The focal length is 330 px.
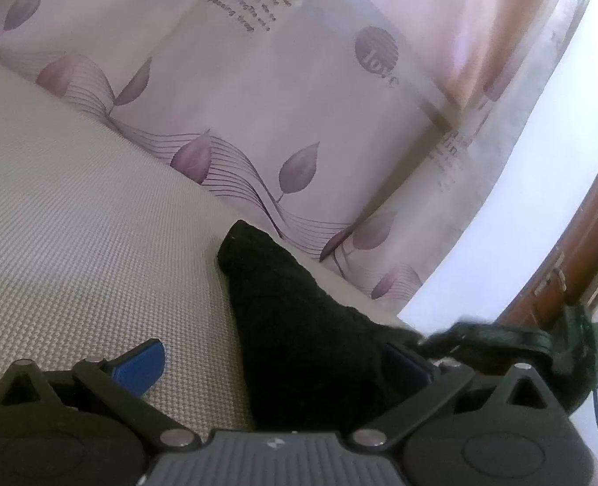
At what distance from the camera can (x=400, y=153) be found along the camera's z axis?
523mm

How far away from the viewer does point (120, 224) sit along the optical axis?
0.769ft

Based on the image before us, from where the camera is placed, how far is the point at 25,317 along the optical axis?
0.368 feet

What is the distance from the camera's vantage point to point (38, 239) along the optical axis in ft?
0.506

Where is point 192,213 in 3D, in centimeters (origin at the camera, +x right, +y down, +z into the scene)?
(-12.0, -3.5, 35.8)

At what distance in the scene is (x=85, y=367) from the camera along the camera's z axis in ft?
0.263

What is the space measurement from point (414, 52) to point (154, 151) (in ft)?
1.415

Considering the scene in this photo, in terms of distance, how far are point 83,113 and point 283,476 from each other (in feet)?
1.575

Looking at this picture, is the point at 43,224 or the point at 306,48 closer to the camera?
the point at 43,224

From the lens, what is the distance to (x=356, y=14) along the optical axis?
0.391 meters

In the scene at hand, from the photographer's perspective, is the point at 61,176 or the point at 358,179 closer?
the point at 61,176

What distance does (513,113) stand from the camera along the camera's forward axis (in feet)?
1.747

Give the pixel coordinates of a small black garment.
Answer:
[301, 336]

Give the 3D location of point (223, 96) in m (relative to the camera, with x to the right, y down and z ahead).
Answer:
(-0.099, -0.202, 0.410)

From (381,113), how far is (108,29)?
42.7 centimetres

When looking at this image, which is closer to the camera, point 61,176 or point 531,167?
point 61,176

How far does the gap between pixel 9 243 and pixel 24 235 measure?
1.5 centimetres

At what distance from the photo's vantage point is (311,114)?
45.8 cm
